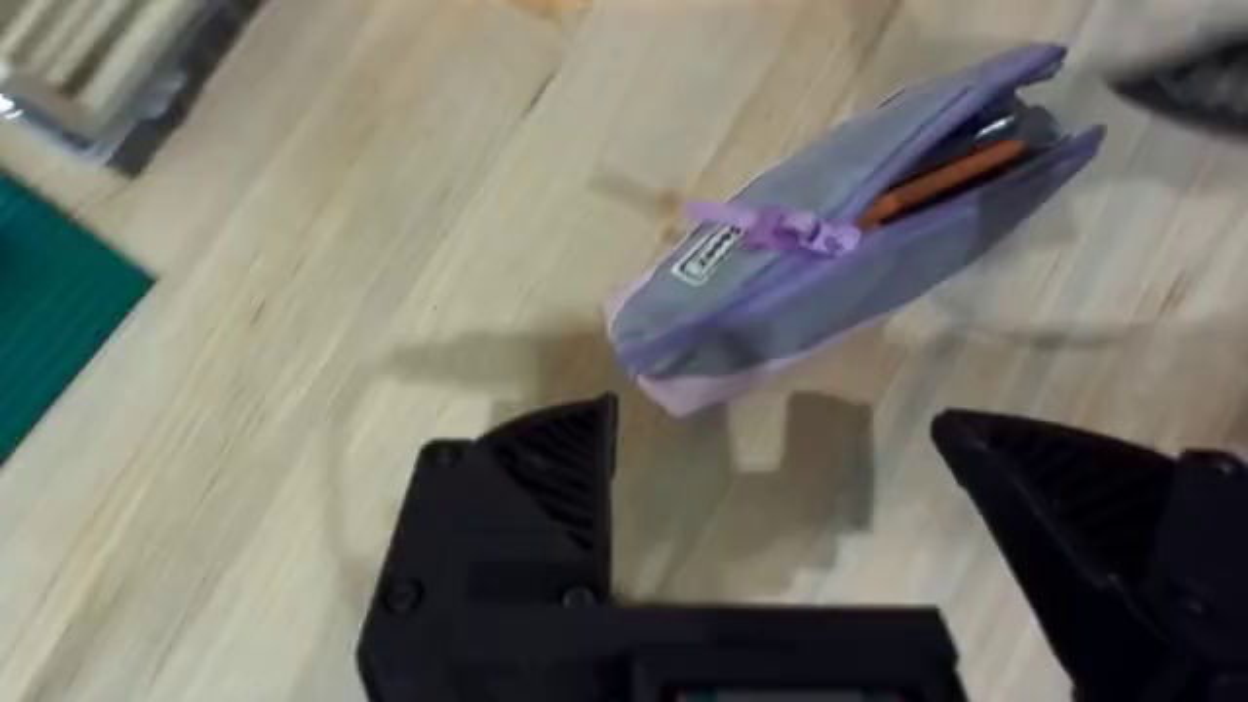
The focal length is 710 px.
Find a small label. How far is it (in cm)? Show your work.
Location: (704, 256)
Edges: (683, 280), (735, 228)
Size in pixels = sqrt((735 - 683)^2 + (280 - 228)^2) = 74 px
True size: about 2.9 cm
Depth = focal length * true size / size in pixels = 710 * 2.9 / 74 = 27.8 cm
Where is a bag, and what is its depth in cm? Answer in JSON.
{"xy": [782, 273], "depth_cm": 26.1}
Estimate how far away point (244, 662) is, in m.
0.326
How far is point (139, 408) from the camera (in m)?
0.330
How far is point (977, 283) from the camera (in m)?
0.362
